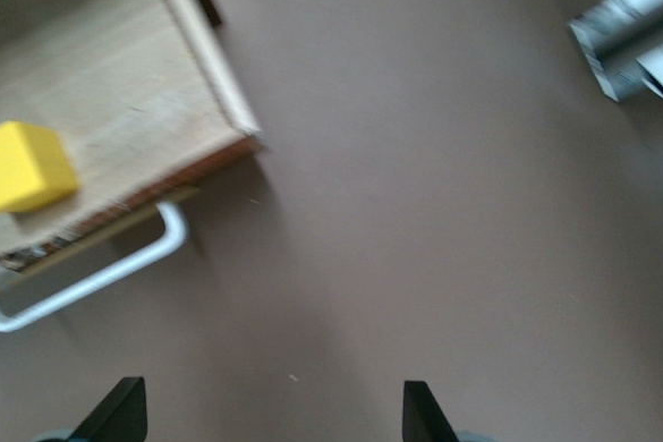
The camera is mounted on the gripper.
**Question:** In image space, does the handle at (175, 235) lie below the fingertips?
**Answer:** no

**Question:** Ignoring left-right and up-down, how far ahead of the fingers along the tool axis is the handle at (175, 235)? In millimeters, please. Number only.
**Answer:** 175

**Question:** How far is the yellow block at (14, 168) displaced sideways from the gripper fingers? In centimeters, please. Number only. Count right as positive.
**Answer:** -18.2

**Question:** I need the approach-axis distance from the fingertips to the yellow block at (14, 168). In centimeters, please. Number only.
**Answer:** 13.5

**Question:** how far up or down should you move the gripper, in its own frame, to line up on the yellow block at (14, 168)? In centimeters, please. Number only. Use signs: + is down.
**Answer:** -8.7

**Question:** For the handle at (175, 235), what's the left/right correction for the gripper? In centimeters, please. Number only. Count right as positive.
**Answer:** -8.8

